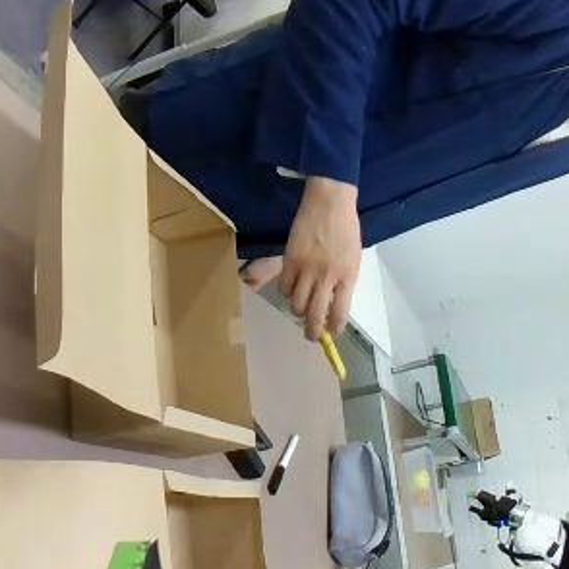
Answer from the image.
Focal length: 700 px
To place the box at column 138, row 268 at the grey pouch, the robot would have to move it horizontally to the right in the image.
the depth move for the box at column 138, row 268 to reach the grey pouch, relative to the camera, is farther
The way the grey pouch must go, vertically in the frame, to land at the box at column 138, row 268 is up.
